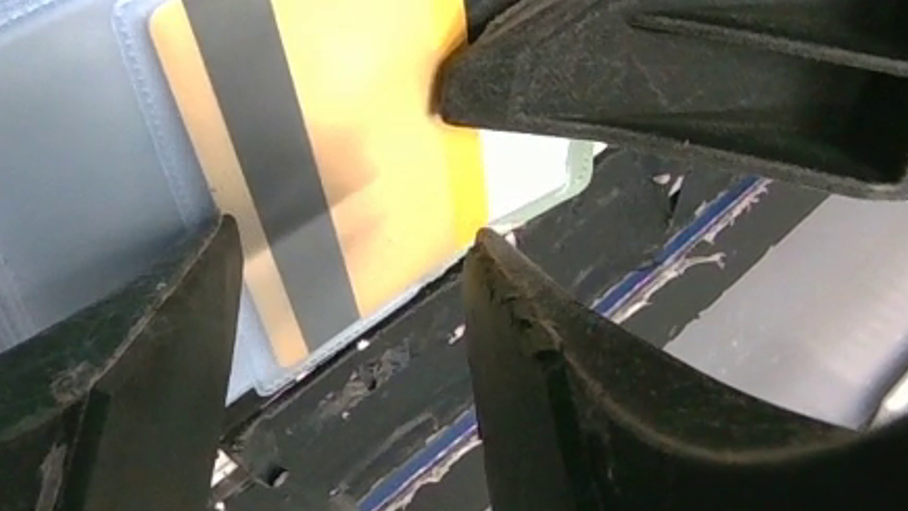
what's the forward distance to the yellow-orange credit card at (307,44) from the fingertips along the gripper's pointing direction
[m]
0.019 m ahead.

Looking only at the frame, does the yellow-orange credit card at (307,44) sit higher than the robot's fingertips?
Yes.

